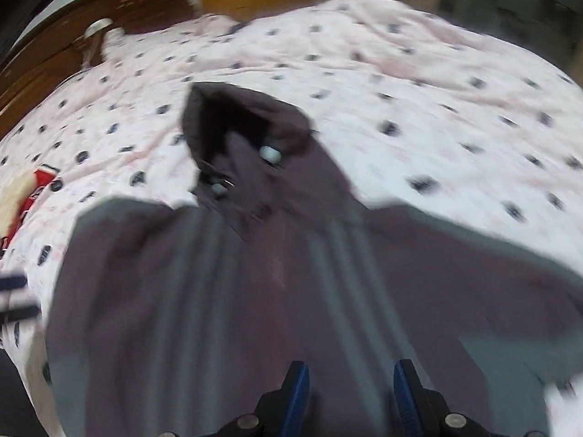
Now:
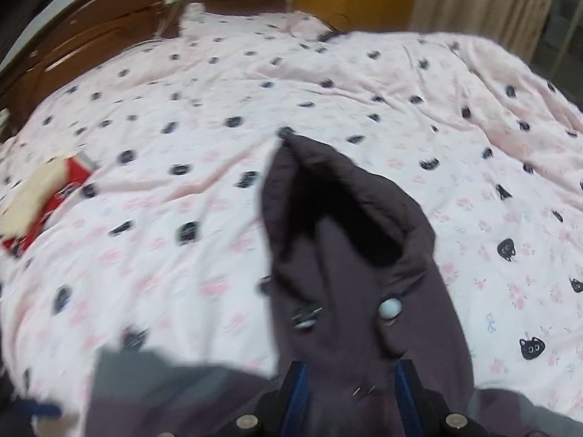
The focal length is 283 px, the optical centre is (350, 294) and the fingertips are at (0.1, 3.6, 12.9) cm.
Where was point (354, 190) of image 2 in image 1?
[240, 100]
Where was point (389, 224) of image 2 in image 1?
[265, 113]
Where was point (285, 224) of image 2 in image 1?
[201, 138]
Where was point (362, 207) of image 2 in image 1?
[246, 109]
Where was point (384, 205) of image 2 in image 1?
[261, 104]
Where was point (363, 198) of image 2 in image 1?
[246, 103]
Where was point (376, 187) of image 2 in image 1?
[256, 96]
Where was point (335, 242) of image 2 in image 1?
[237, 141]
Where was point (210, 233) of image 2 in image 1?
[153, 175]
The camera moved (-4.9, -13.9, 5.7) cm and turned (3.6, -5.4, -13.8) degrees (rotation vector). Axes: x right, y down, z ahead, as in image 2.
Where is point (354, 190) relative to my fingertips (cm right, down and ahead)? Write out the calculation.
In image 1: (240, 100)
Lens distortion: too large to triangulate
Depth by eye ≈ 20.1 cm
Right of the camera ≈ 0.3 cm
Down from the camera ≈ -7.7 cm
From the fingertips = (right, down, depth) - fingertips = (0.3, -7.7, 20.1) - (0.1, 3.6, 12.9) = (0.2, -11.3, 7.2) cm
Between the fingers? no
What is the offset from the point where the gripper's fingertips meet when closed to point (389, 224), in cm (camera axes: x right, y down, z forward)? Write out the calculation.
In image 1: (265, 113)
Lens distortion: too large to triangulate
Depth by eye ≈ 20.7 cm
Right of the camera ≈ 2.9 cm
Down from the camera ≈ -5.3 cm
From the fingertips = (right, down, depth) - fingertips = (2.9, -5.3, 20.7) - (0.1, 3.6, 12.9) = (2.8, -8.9, 7.8) cm
Between the fingers? no
